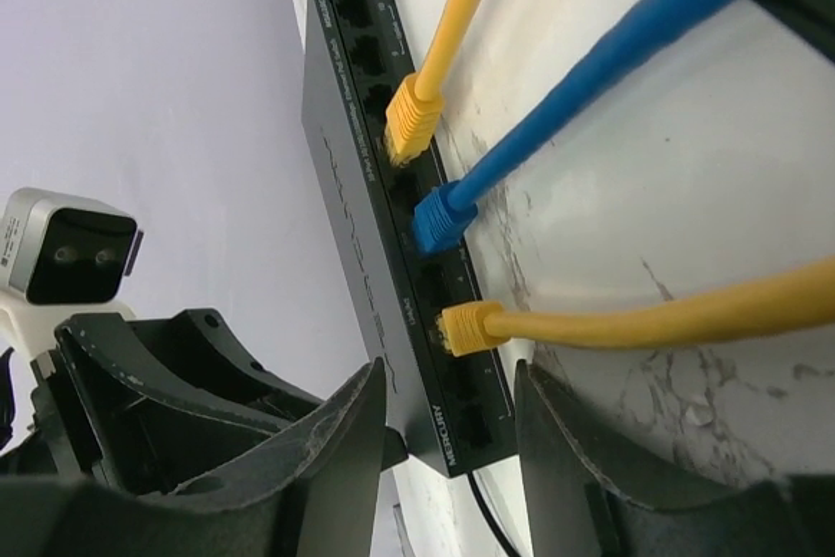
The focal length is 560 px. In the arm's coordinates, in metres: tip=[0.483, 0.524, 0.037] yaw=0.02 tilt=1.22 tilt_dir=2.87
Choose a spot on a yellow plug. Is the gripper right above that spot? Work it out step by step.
Yellow plug: pixel (461, 323)
Going straight down, the gripper lands at: (518, 356)
Error right in the image ~ -0.001 m
Error up in the image ~ 0.015 m
Image right, in the arm's axes = (cos(yaw), sin(yaw)) = (cos(0.02), sin(0.02)) = (1.000, 0.020)
Image up, in the arm's axes = (-sin(yaw), cos(yaw)) = (-0.020, 1.000)
Move = error right * image right + error up * image up = -0.001 * (1.000, 0.020) + 0.015 * (-0.020, 1.000) = (-0.001, 0.015) m
New position = tip + move = (0.483, 0.524) + (-0.001, 0.015) = (0.482, 0.539) m
Length of the move = sqrt((-0.001)**2 + 0.015**2) = 0.015 m
Lined up (within 0.02 m)? 0.015 < 0.02, so yes
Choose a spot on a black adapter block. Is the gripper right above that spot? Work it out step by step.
Black adapter block: pixel (451, 404)
Going straight down, the gripper lands at: (518, 356)
Error right in the image ~ -0.005 m
Error up in the image ~ -0.017 m
Image right, in the arm's axes = (cos(yaw), sin(yaw)) = (cos(0.02), sin(0.02)) = (1.000, 0.020)
Image up, in the arm's axes = (-sin(yaw), cos(yaw)) = (-0.020, 1.000)
Move = error right * image right + error up * image up = -0.005 * (1.000, 0.020) + (-0.017) * (-0.020, 1.000) = (-0.005, -0.017) m
New position = tip + move = (0.483, 0.524) + (-0.005, -0.017) = (0.478, 0.507) m
Length of the move = sqrt((-0.005)**2 + (-0.017)**2) = 0.018 m
Lined up (within 0.02 m)? 0.018 < 0.02, so yes
